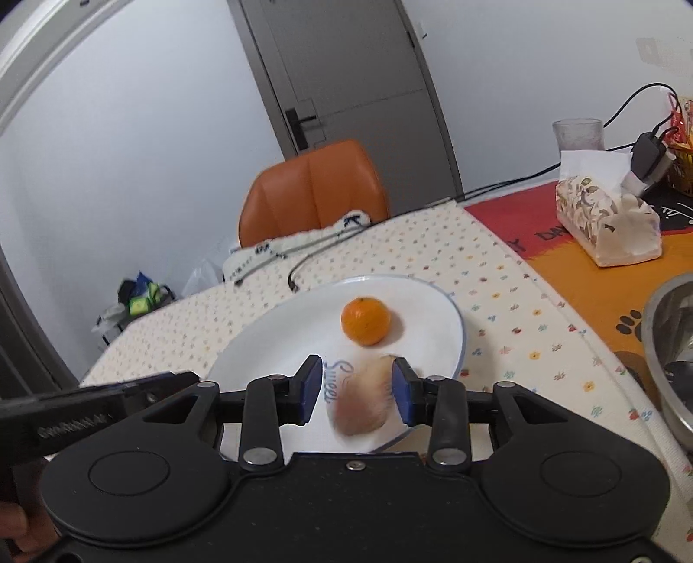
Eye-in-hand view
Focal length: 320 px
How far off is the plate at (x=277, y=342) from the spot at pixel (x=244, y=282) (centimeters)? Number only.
28.1

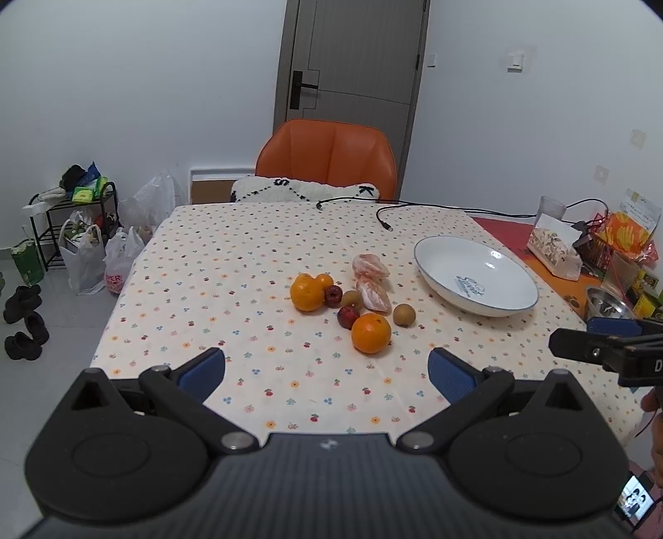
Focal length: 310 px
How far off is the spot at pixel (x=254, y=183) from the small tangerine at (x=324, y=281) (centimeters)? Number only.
67.8

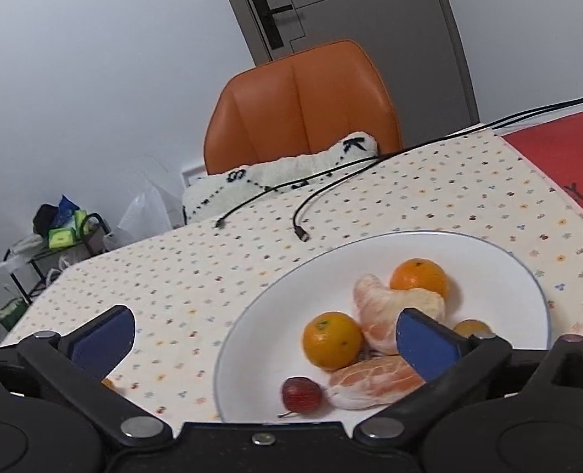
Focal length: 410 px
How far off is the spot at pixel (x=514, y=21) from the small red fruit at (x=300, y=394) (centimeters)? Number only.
132.1

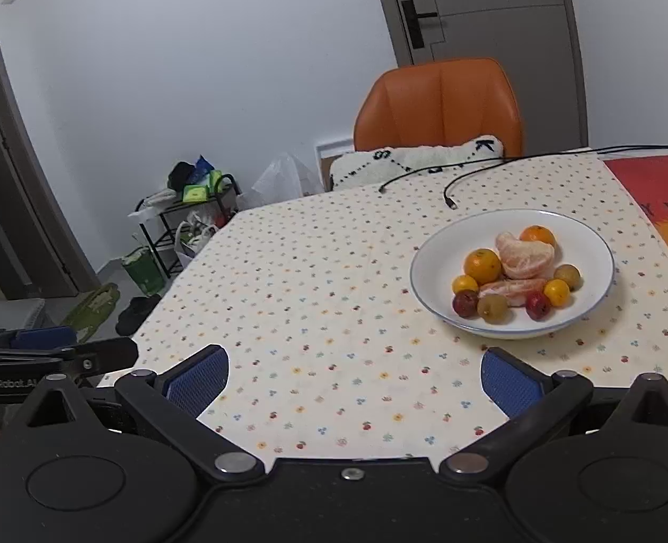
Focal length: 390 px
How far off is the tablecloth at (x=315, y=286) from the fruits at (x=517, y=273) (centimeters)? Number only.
24.3

